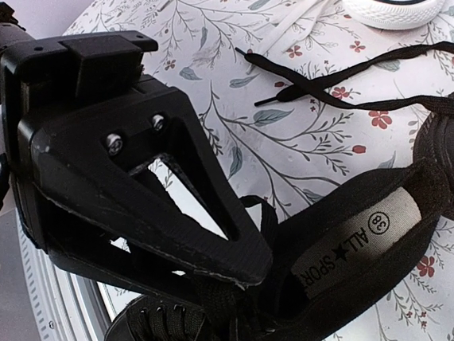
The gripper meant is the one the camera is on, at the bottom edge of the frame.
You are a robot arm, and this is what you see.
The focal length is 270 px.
Measured along the approach axis, the fingertips are short of the dark shoe located at 444,140 by 1.7 inches.
Measured along the approach axis, the fingertips are short of the printed insole by 2.0 inches.
The lateral correction needed for the printed insole is to the right.
The vertical component of the dark shoe located at 444,140's offset from the gripper axis, in the wrist image, is 2.5 inches up.
To be in line with the dark shoe located at 444,140, the fingertips should slide 4.5 inches right.
